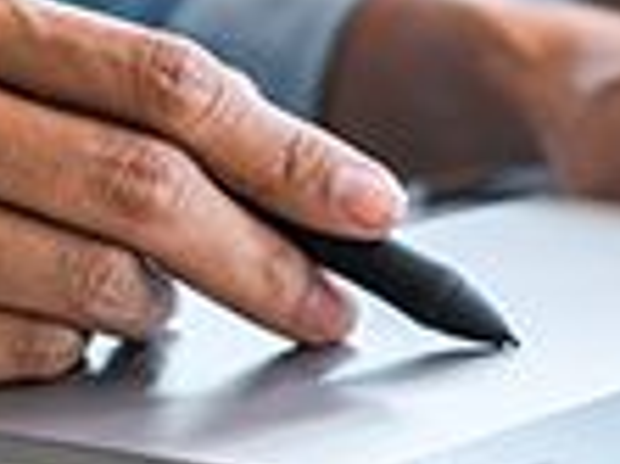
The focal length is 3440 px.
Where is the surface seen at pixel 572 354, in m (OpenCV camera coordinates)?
(0.05, 0.02, 0.60)

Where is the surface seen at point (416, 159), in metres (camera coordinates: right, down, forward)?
(0.03, -0.02, 0.98)

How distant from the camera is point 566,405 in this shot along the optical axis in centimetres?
56

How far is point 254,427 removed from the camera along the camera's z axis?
553 millimetres

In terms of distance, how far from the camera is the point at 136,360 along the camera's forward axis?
0.61 m

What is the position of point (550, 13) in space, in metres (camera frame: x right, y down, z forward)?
(0.06, -0.06, 0.91)

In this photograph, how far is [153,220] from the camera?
59cm

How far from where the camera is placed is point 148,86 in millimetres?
595

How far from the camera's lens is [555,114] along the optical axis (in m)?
0.85

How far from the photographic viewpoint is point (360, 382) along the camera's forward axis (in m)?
0.58

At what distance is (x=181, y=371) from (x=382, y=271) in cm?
4

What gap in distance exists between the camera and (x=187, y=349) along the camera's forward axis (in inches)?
24.2

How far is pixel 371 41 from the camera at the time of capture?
3.18 feet
